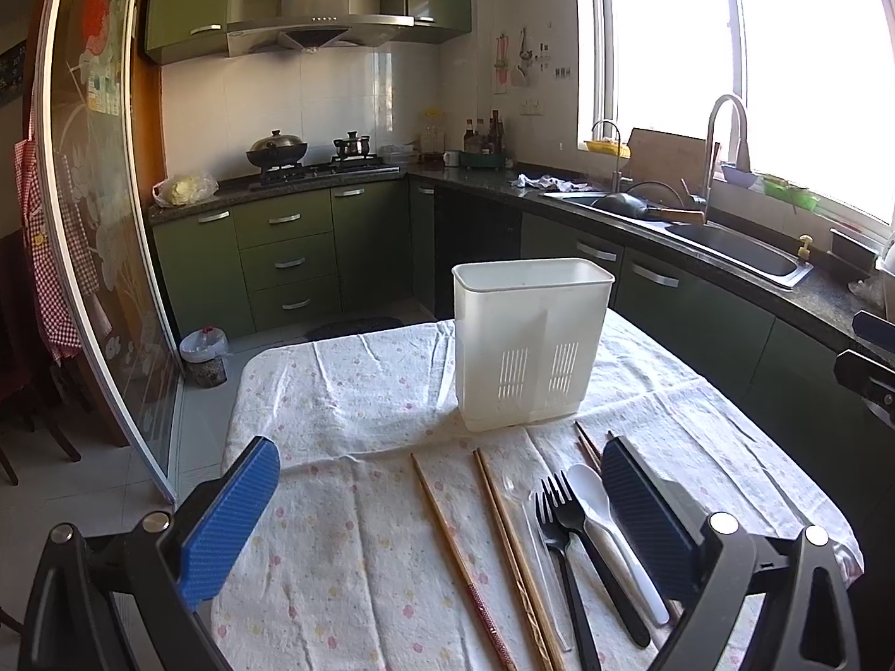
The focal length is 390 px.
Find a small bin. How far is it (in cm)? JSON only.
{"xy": [531, 317], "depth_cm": 32.9}
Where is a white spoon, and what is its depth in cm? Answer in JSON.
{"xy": [587, 485], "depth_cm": 31.6}
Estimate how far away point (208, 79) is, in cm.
155.4
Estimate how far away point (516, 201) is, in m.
1.165
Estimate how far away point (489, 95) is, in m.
1.912
